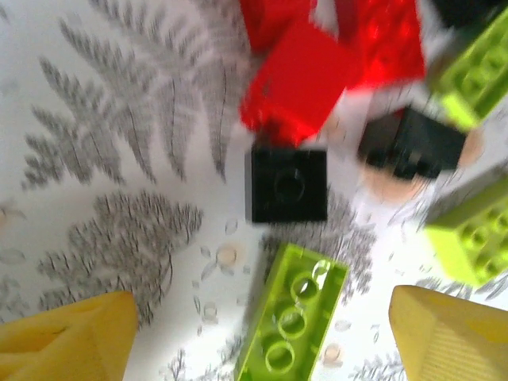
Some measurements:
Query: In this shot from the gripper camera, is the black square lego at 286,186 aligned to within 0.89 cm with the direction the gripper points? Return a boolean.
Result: False
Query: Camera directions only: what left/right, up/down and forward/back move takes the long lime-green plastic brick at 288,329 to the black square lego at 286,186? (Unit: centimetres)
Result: left 0.2; up 6.2; back 1.0
